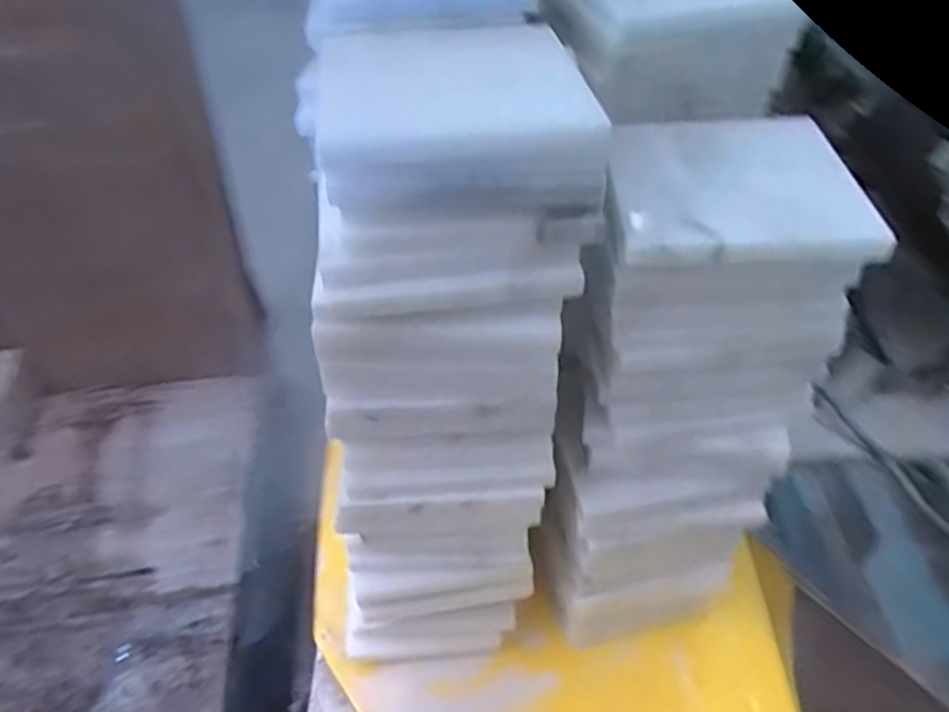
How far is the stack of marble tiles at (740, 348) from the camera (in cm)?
41.4
